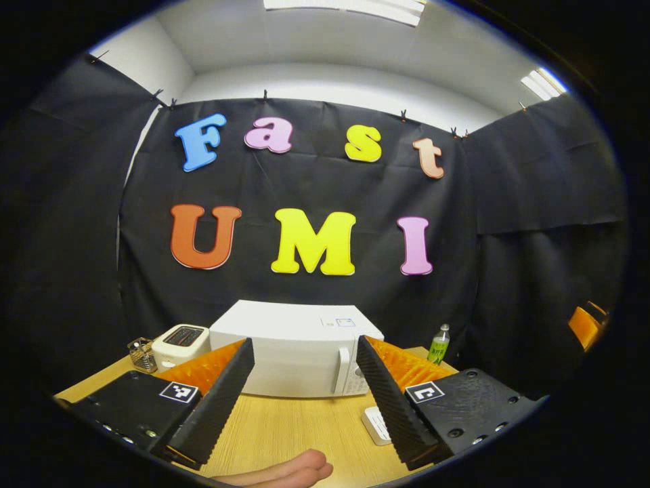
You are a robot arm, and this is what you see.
Guess how far pixel (485, 239) is from the lens. In centimetres, please. Leave out the unit.

89.1

Which is nearest the camera out of pixel (255, 394) and pixel (193, 242)?

pixel (255, 394)

depth of pixel (449, 255)
In centimetres, please. Leave out the unit.

92.1

What distance separates pixel (160, 120) from the camera? In centimetres, please. Leave out the unit.

69.2

Roughly how far is pixel (193, 242) from pixel (160, 120) in the actual scene? In centimetres, please. Leave out the unit.

79.1

What is the depth value of pixel (282, 308)? In centimetres, please. Leave out the unit.

60.8

Along the viewing direction, how far away is pixel (462, 351)? In centimetres, please. Leave out the unit.

86.3

How distant is pixel (282, 308) from pixel (449, 255)? In centimetres, please. Leave out the unit.

80.6

